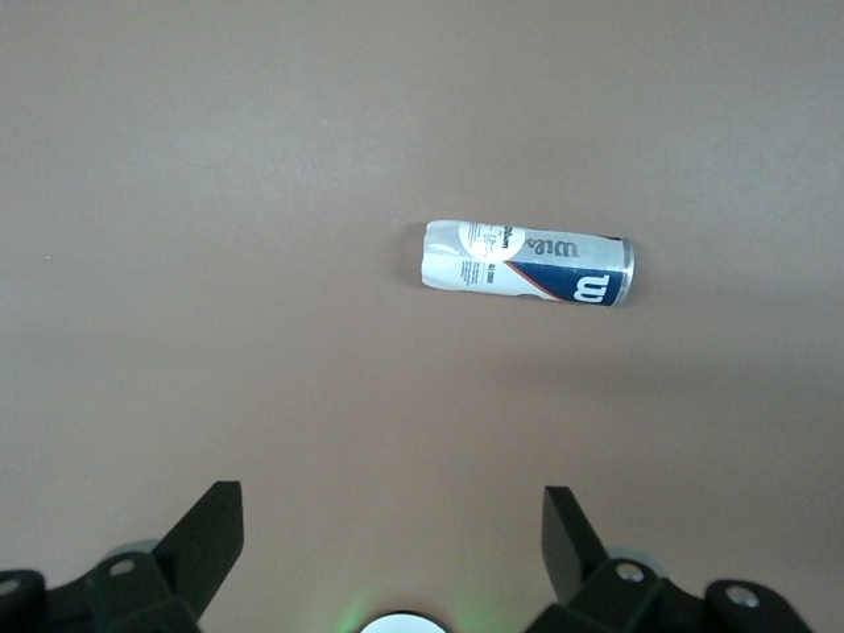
Distance, please: fingertips to the can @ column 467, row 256.
388 mm
